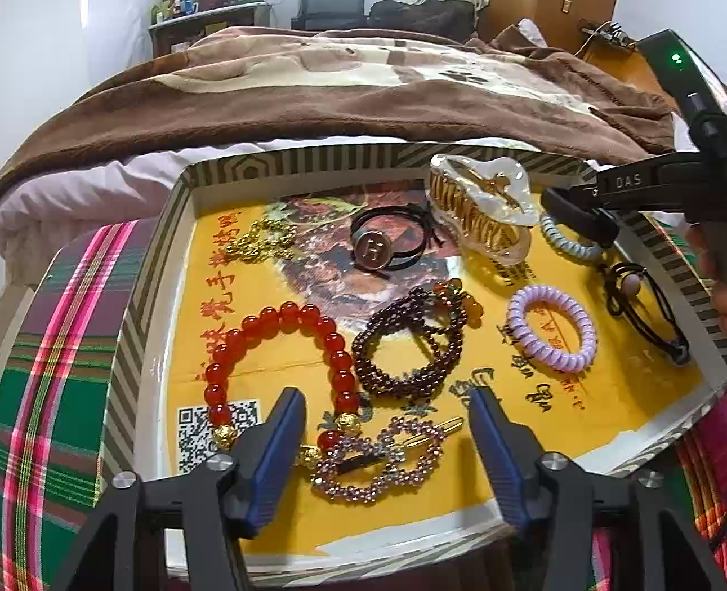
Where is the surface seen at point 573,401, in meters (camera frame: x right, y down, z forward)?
(0.097, 0.050, 0.135)

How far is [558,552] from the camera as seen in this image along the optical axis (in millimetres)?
43

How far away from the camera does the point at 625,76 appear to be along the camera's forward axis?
1.105 meters

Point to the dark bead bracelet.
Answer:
[411,349]

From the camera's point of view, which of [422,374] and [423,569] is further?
[422,374]

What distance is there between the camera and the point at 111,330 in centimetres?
15.5

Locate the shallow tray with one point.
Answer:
[129,337]

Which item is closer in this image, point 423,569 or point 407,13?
point 423,569

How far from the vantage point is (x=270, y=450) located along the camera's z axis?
0.270 ft

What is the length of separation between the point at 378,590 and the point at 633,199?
20.6cm

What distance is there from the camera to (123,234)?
209 mm

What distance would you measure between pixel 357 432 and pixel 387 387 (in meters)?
0.022

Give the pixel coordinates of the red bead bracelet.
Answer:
[281,360]

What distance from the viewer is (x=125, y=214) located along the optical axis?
1.197 ft

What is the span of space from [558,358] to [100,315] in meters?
0.248

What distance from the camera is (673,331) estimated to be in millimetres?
162

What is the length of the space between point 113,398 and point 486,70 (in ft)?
3.921

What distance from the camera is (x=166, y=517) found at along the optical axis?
0.061m

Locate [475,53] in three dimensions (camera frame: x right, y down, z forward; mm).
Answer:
(506, -1158, 1292)

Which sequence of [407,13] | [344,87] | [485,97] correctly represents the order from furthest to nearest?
[407,13] > [485,97] > [344,87]

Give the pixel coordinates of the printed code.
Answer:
(193, 431)
